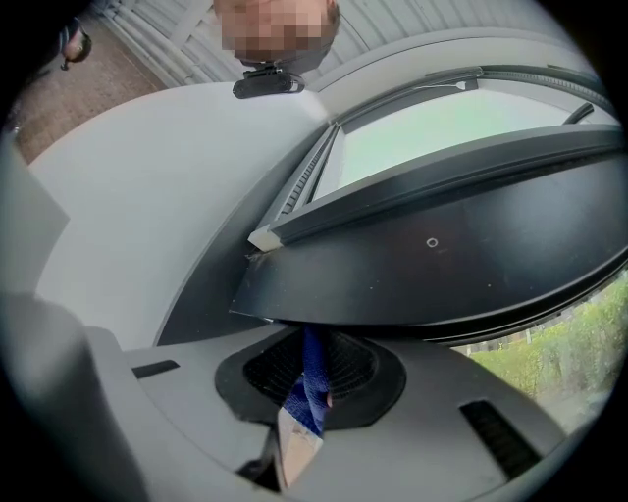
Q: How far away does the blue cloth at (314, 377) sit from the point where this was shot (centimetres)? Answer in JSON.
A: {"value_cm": 9.0}
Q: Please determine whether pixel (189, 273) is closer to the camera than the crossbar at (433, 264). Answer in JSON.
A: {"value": false}
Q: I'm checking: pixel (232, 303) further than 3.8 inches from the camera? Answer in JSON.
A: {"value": true}
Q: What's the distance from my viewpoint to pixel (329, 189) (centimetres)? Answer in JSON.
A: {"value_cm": 24.4}
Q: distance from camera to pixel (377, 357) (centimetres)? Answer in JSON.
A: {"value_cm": 5.9}
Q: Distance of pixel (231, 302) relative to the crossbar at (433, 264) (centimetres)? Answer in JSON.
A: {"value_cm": 15.9}
